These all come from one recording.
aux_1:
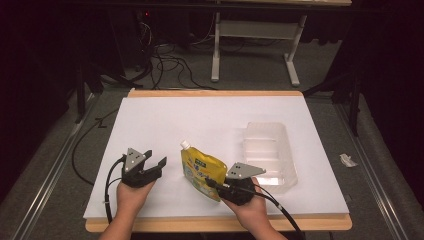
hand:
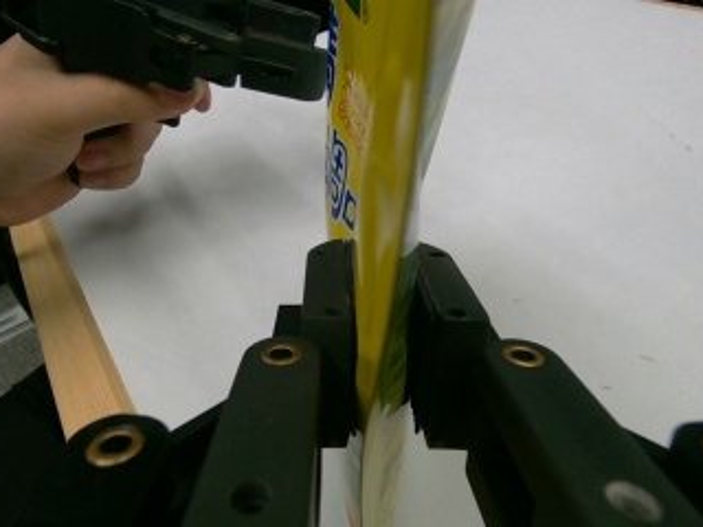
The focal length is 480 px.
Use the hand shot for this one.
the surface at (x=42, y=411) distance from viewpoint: 246 millimeters
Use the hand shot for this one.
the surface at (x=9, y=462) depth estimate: 221 millimeters
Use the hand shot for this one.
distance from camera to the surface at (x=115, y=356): 222 millimeters
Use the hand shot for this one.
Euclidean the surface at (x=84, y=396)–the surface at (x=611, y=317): 233 millimeters
